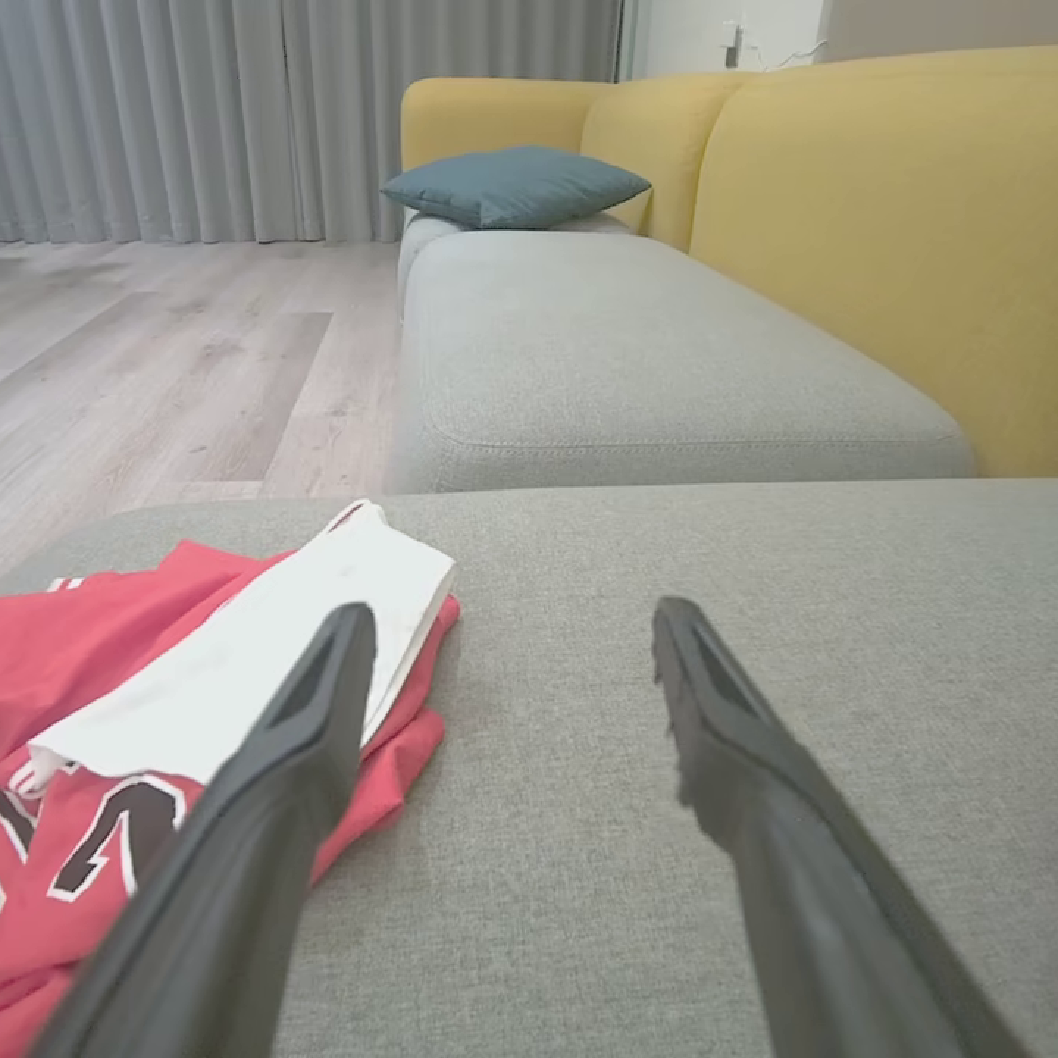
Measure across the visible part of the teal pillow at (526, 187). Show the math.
Actual size ≈ 65.0 cm
Endpoints: (382, 187), (648, 187)
Size in pixels = 648 − 382 = 266 px
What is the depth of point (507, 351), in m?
0.77
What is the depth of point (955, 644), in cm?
32.2
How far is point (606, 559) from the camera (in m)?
0.39
